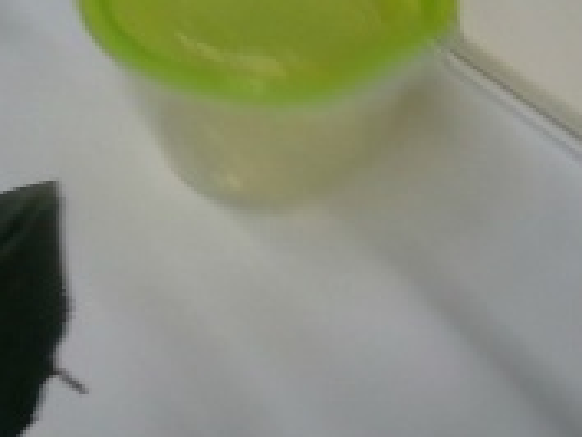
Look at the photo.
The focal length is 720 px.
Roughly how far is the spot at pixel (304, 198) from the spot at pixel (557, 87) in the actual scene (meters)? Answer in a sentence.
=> The distance separating the spot at pixel (304, 198) and the spot at pixel (557, 87) is roughly 0.096 m.
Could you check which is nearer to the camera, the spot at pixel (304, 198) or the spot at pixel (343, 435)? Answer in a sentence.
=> Comparing the spot at pixel (304, 198) and the spot at pixel (343, 435), the smaller distance from the camera belongs to the spot at pixel (343, 435).
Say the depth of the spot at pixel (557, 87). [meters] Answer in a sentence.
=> The spot at pixel (557, 87) lies at roughly 0.245 m from the camera.
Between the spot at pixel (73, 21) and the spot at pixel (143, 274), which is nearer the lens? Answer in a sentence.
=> In the depth comparison of the spot at pixel (143, 274) and the spot at pixel (73, 21), the closer one is the spot at pixel (143, 274).
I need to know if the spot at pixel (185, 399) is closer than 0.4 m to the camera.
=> Yes
